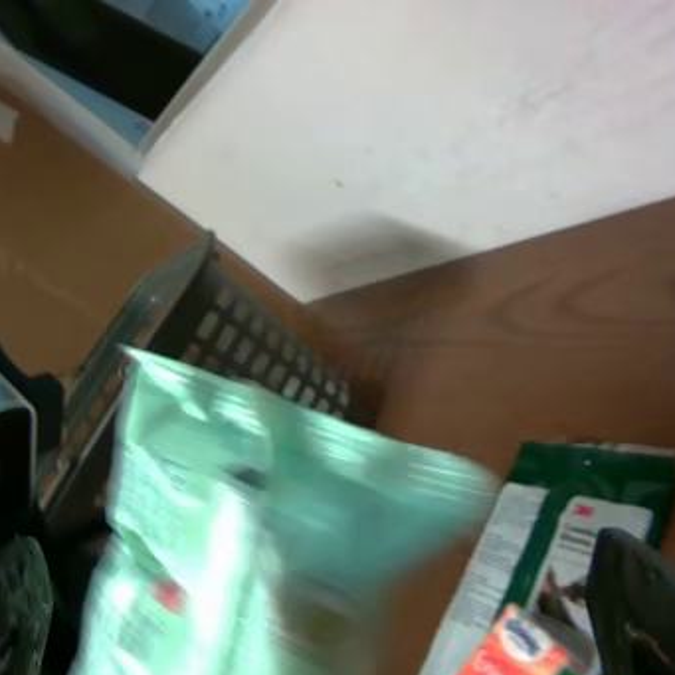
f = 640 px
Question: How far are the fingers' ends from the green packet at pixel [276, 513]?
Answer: roughly 0.8 inches

